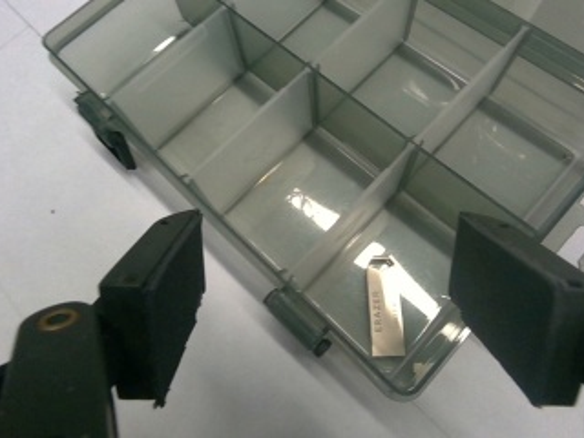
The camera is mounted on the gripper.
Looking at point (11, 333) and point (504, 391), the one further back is point (11, 333).
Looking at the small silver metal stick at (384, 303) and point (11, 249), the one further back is point (11, 249).
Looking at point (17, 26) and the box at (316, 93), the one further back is point (17, 26).
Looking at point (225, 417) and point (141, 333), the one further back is point (225, 417).
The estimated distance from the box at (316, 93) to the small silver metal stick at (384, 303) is 87 millimeters.
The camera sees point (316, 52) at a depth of 198 millimeters.
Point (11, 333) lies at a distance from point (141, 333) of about 146 millimeters.
